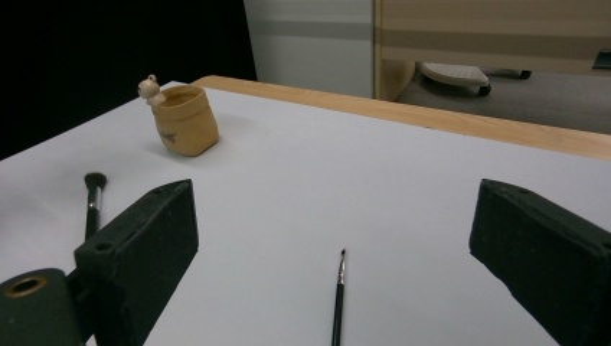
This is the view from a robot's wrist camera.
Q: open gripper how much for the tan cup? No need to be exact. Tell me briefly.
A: Probably around 72 millimeters.
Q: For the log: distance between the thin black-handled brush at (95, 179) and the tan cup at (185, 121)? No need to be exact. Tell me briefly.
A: They're about 134 millimeters apart.
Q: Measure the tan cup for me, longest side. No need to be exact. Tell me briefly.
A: 102 millimeters, roughly.
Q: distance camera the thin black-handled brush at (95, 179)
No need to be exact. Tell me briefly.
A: Roughly 396 millimeters.
